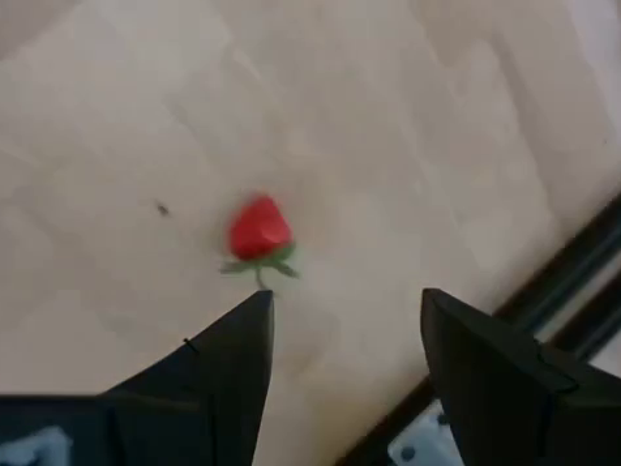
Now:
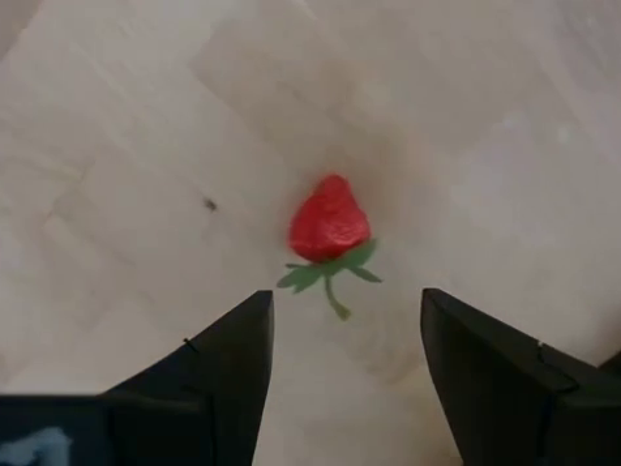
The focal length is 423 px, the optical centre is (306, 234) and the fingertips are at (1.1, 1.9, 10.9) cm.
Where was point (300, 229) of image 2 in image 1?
[239, 229]
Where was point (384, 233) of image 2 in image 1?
[299, 240]
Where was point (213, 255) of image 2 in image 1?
[157, 251]
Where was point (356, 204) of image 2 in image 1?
[281, 216]
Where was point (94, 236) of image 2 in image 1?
[48, 228]
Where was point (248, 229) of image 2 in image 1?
[191, 231]
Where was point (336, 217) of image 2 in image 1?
[270, 220]
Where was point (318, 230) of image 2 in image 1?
[256, 229]
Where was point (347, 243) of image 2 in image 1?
[276, 241]
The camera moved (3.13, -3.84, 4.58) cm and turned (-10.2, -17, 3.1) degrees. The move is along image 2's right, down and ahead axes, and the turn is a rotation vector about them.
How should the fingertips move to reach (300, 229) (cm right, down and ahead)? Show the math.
In image 1: (239, 229)
Lens distortion: small
With the camera's turn undone = (239, 229) rotated by (10.2, 17, -3.1) degrees = (363, 153)
Disparity in y = 153 - 229 = -76 px
Pixels from centre = 153 - 234 = -81 px
Depth = (focal length * move down - pixels from centre * move ahead) / disparity = (423 * (-3.84) - (-81) * 4.58) / (-76) = (-1624.32 - (-370.98)) / (-76) = -1253.34 / (-76) = 16.5 cm
Right of the camera = (x - centre x) * depth / focal length = (300 - 306) * 16.5 / 423 = -0.2 cm
Down from the camera = (y - centre y) * depth / focal length = (229 - 234) * 16.5 / 423 = -0.2 cm
Offset = (right, down, depth) - fingertips = (-0.2, -0.2, 16.5) - (1.1, 1.9, 10.9) = (-1.3, -2.1, 5.6) cm
If I closed now, would that point be between the fingertips? no
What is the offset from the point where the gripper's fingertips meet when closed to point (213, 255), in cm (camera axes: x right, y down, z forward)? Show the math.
In image 1: (157, 251)
Lens distortion: small
With the camera's turn undone = (157, 251) rotated by (10.2, 17, -3.1) degrees = (287, 180)
Disparity in y = 180 - 255 = -75 px
Pixels from centre = 180 - 234 = -54 px
Depth = (focal length * move down - pixels from centre * move ahead) / disparity = (423 * (-3.84) - (-54) * 4.58) / (-75) = (-1624.32 - (-247.32)) / (-75) = -1377 / (-75) = 18.4 cm
Right of the camera = (x - centre x) * depth / focal length = (213 - 306) * 18.4 / 423 = -4.0 cm
Down from the camera = (y - centre y) * depth / focal length = (255 - 234) * 18.4 / 423 = 0.9 cm
Offset = (right, down, depth) - fingertips = (-4.0, 0.9, 18.4) - (1.1, 1.9, 10.9) = (-5.1, -1.0, 7.5) cm
If I closed now, would that point be between the fingertips? no
